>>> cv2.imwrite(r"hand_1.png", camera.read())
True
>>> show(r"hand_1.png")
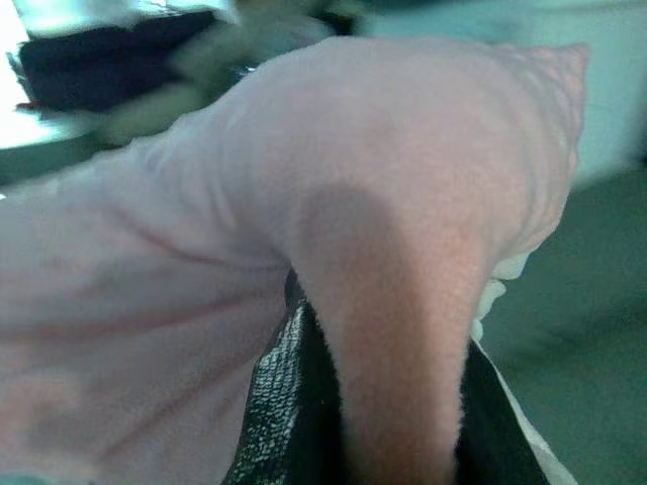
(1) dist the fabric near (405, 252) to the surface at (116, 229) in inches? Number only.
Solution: 4.0
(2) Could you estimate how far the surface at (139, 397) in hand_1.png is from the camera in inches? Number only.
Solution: 4.3
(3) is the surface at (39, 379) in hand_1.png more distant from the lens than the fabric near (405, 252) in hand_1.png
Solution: Yes.
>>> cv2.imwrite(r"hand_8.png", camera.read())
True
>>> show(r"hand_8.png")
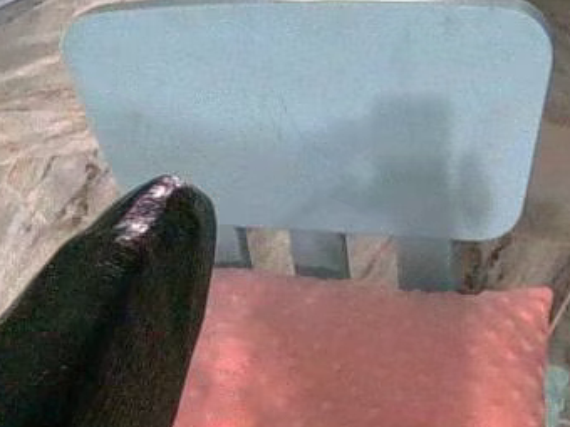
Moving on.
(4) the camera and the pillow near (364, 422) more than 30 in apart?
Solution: No.
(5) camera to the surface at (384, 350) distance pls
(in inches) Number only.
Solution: 18.5
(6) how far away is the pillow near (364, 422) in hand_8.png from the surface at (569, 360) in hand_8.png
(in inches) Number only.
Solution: 24.5
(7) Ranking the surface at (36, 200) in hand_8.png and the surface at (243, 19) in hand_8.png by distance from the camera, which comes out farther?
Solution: surface at (36, 200) in hand_8.png
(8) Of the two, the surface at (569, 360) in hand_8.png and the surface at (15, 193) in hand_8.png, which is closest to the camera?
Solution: surface at (569, 360) in hand_8.png
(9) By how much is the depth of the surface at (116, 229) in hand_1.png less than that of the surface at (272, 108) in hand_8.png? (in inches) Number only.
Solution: 14.9
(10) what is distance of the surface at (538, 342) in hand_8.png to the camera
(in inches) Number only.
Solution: 18.2
